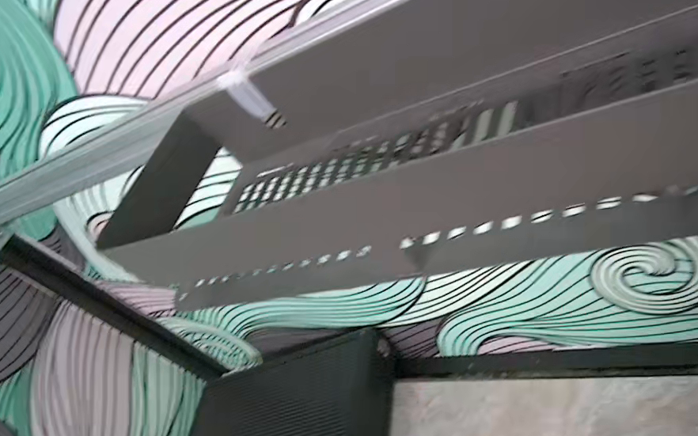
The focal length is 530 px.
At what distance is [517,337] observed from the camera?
55.5 centimetres

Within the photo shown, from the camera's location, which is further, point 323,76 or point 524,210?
point 323,76

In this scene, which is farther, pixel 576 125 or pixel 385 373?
pixel 385 373

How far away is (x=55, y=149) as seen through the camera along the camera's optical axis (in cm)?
57.5

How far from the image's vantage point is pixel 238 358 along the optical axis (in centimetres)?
85.3

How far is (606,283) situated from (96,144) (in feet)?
1.509

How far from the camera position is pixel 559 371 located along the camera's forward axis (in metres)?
0.525

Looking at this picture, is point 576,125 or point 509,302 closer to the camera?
point 576,125

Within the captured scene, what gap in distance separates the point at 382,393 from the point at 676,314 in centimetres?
33.4

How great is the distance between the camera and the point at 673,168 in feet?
0.528

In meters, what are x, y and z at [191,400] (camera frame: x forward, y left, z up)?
(0.903, 0.245, -0.280)

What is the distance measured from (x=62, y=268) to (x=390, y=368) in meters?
0.472

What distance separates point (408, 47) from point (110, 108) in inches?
11.72

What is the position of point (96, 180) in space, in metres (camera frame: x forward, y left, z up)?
(0.537, 0.222, 0.029)

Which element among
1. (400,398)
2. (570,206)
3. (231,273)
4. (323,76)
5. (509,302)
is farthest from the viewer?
(400,398)

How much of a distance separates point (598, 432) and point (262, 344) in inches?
19.03

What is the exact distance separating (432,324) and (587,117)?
457 millimetres

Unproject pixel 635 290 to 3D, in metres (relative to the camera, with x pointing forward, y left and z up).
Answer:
(0.444, -0.262, -0.061)

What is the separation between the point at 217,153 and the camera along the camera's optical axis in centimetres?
43.7

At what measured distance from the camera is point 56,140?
22.28 inches

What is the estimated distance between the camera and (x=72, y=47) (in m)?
0.466

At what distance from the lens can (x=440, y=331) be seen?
600mm

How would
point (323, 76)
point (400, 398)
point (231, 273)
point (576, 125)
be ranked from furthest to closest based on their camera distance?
point (400, 398), point (323, 76), point (231, 273), point (576, 125)
